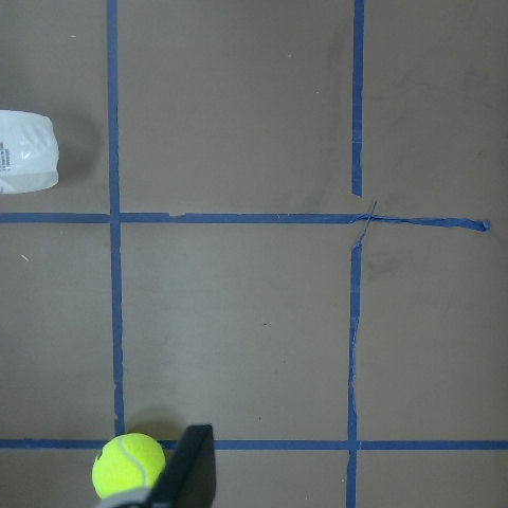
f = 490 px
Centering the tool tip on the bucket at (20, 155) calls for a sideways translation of 0.28 m to the left.
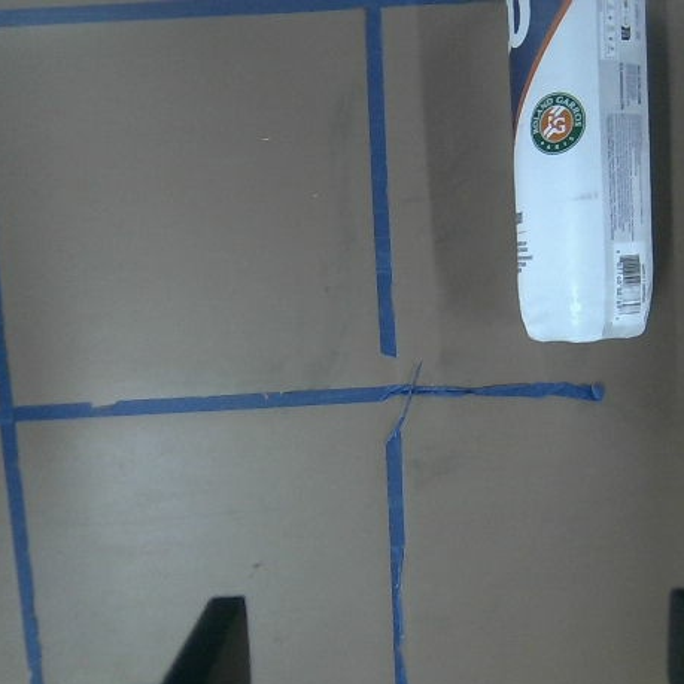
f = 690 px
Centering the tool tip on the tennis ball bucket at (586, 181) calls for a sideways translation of 0.08 m to the right.
